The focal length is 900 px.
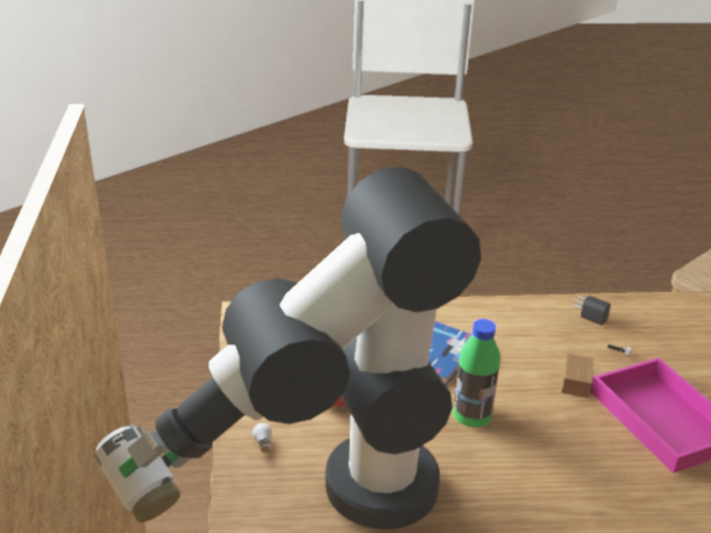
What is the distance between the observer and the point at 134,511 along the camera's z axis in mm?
955

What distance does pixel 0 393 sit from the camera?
0.86 metres

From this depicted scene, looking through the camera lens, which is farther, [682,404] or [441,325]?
[441,325]

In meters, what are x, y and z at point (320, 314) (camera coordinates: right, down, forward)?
(-0.036, 0.049, 0.924)

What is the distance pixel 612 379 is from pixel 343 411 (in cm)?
39.4

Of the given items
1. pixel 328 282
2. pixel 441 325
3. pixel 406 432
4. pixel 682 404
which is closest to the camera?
pixel 328 282

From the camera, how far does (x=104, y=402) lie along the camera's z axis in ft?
4.54

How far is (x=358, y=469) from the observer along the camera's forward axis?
3.567ft

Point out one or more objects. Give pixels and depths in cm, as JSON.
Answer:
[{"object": "bottle", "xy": [477, 376], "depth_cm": 119.8}, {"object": "charger", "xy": [594, 308], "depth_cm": 144.7}, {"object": "jar", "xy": [143, 483], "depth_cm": 95.3}, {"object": "block", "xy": [577, 375], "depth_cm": 130.5}]

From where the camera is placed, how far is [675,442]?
4.033 ft

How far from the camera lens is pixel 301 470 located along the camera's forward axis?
116.4 cm

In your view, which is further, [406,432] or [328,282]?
[406,432]

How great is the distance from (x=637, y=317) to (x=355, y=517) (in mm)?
647

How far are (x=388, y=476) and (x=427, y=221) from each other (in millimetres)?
357

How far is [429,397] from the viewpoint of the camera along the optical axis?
1.00 meters

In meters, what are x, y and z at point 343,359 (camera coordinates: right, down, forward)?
(-0.012, 0.095, 0.929)

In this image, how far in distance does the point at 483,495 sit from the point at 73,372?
0.56 meters

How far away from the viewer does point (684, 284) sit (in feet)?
7.91
